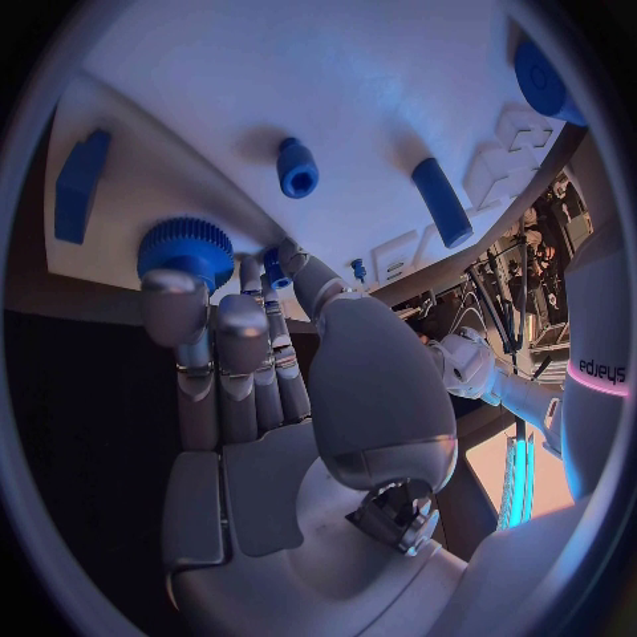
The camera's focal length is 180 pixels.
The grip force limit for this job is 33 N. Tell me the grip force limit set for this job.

The grip force limit is 33 N.

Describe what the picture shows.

A wrist camera looks along a robotic hand reaching towards small parts on a pale surface, with another robot arm and a busy room off to the right.

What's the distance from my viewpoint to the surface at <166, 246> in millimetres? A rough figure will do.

Approximately 70 mm.

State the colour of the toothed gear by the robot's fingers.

The toothed gear is blue.

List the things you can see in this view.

There is a grey robotic hand, a toothed gear, several other blue parts, a pale panel, a second robot arm and a cluttered background.

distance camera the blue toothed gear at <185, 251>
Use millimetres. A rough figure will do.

Looks like 80 mm.

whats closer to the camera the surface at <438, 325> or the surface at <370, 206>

Should be the surface at <370, 206>.

